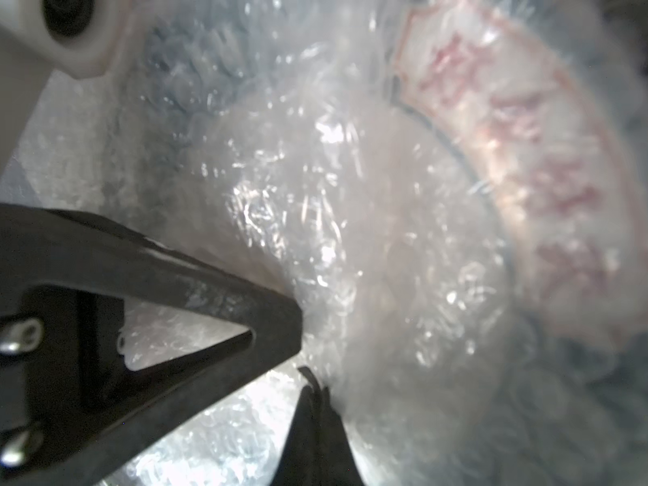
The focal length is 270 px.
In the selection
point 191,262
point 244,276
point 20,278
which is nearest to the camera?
point 20,278

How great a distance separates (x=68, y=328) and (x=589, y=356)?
0.409ft

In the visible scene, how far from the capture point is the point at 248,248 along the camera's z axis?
9.4 centimetres

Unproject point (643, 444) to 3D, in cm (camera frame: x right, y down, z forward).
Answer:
(7.3, 4.3, 6.2)

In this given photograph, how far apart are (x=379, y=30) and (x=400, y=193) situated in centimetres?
3.9

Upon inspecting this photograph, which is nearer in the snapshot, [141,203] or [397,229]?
[397,229]

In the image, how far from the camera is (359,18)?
0.071 meters

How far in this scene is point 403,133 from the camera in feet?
0.235

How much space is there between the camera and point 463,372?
0.250 ft

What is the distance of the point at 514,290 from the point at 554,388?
0.025 metres

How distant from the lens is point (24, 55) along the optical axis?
0.068 m

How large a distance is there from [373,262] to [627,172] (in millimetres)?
57

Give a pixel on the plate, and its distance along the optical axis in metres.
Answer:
[515, 180], 0.063 metres

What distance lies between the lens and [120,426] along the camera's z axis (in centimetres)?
6.7

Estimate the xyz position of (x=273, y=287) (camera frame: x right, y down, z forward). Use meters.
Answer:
(-0.018, 0.014, 0.094)

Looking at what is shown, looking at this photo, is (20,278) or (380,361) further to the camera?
(380,361)

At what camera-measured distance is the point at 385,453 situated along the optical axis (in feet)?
0.293

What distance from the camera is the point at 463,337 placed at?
0.074 m
